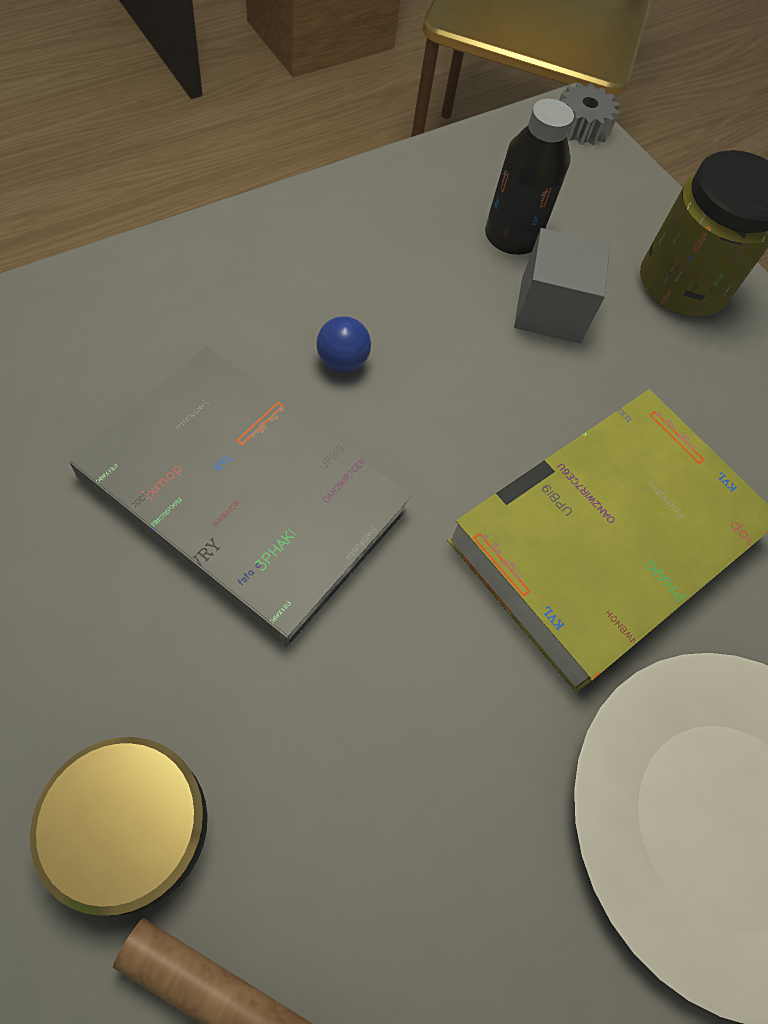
Q: Estimate, in the real 3D scene, the distance from the jar at <710, 235> to the block at <562, 286>. Tell me briefly.
A: approx 114 mm
Q: Tell me the distance between the camera and the block at <562, 286>. Answer in a sentence.
A: I'd say 564 mm.
Q: What's the depth of the jar at <710, 235> in this frame? Tell me briefly.
A: Roughly 564 mm from the viewpoint.
Q: From the camera's point of view, is the gear at <590, 113> or the surface at <24, 783> farther away? Answer in a sentence.
A: The gear at <590, 113> is deeper.
Q: How far off is the ball at <343, 344> from whoever took this picture? Answer in a sentence.
A: That's 542 mm.
